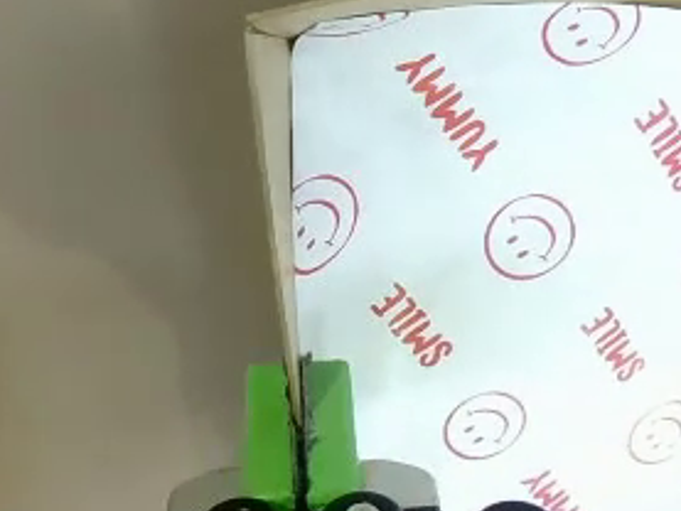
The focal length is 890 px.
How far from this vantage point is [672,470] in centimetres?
19.7

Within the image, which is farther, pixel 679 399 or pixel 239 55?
pixel 679 399

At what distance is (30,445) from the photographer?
17.5 cm

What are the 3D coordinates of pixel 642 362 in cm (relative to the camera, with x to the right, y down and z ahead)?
(6.3, 2.4, 18.0)

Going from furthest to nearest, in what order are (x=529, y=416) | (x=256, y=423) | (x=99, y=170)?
(x=529, y=416) → (x=99, y=170) → (x=256, y=423)

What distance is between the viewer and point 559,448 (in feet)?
0.62

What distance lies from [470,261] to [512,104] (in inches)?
1.22

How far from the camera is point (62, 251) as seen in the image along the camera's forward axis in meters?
0.16

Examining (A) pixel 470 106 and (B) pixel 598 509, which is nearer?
(A) pixel 470 106

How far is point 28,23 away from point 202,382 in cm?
7.6

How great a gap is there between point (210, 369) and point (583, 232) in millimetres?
76

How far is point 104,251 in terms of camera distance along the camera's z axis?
0.16 meters

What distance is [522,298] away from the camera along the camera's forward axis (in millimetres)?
168

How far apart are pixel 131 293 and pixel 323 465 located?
60mm

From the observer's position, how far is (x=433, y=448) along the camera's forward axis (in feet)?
0.60

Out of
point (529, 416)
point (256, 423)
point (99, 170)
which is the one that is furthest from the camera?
point (529, 416)

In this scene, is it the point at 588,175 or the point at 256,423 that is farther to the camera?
the point at 588,175

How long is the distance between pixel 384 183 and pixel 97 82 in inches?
2.05

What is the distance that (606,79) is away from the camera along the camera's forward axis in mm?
148

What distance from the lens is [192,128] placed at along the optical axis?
15.0cm

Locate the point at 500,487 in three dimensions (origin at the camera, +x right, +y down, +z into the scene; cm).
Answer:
(3.5, 5.2, 19.0)

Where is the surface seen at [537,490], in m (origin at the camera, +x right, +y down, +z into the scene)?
(0.044, 0.053, 0.192)

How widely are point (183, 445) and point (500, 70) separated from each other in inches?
3.84
